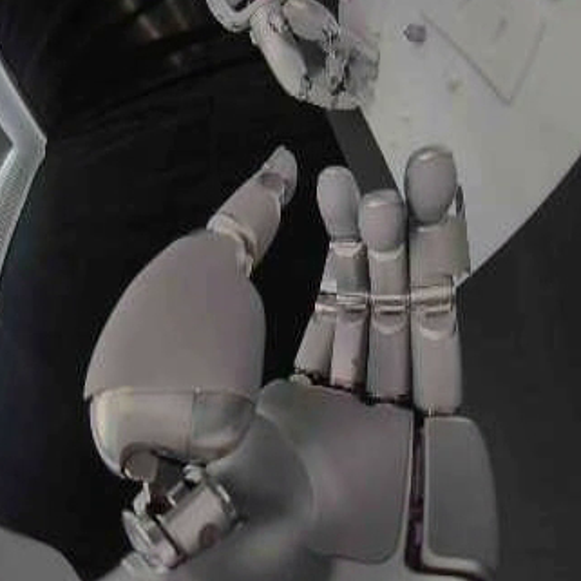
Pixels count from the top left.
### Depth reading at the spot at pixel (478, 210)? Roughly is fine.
166 millimeters

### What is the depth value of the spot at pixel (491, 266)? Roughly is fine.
169 millimeters

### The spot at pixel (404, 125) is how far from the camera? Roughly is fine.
239 millimeters

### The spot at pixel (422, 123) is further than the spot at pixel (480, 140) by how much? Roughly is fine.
65 millimeters

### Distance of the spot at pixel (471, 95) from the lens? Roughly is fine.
133 millimeters

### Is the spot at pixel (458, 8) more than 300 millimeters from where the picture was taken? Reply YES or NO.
NO

